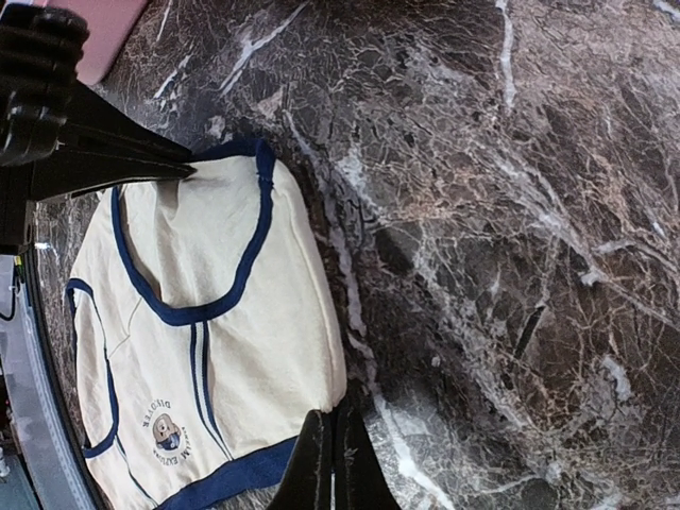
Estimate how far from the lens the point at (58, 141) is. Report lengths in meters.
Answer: 0.112
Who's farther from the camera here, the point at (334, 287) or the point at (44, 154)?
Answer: point at (334, 287)
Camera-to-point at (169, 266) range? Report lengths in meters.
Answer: 0.172
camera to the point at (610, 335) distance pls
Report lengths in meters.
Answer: 0.080
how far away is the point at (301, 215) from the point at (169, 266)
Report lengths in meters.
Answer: 0.085
